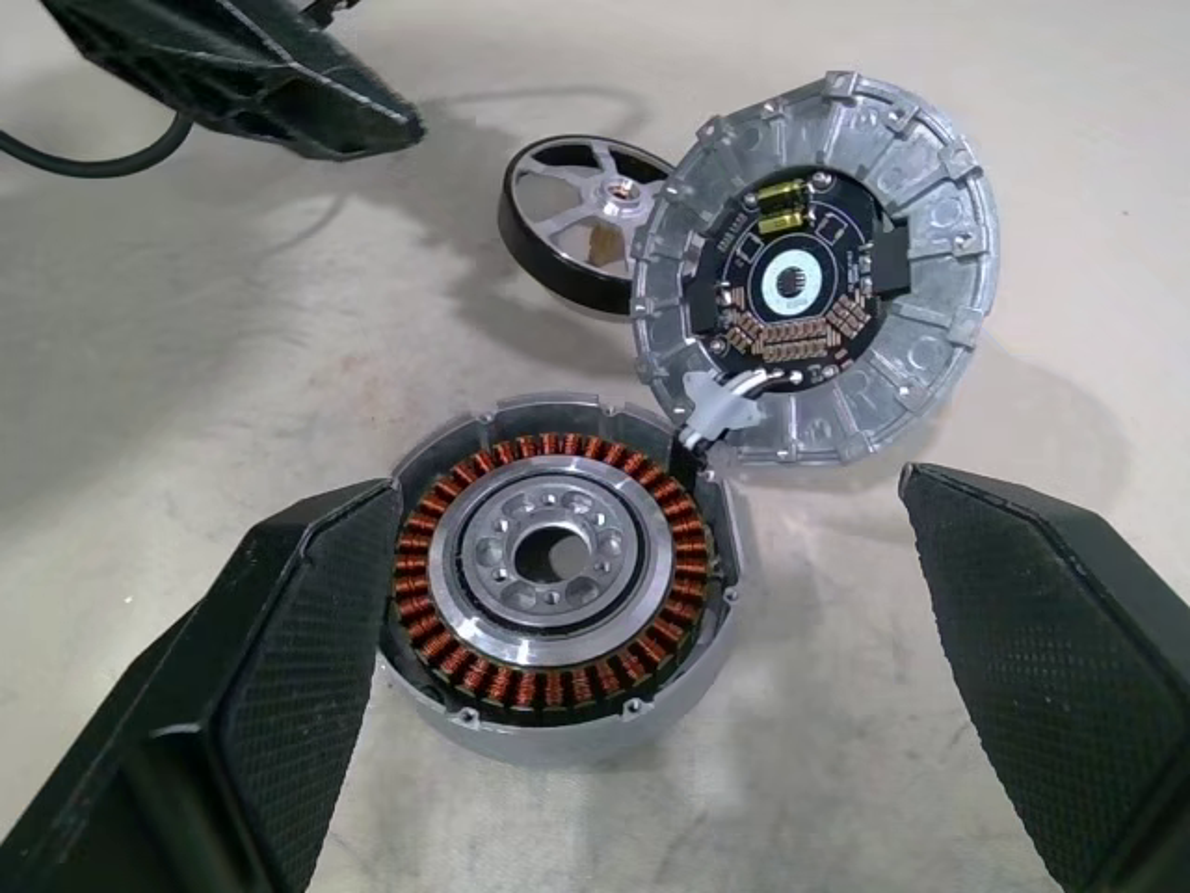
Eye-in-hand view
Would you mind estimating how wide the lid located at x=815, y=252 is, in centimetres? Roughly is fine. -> Best guess: 9 cm.
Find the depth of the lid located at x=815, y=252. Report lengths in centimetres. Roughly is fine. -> Roughly 17 cm from the viewpoint.
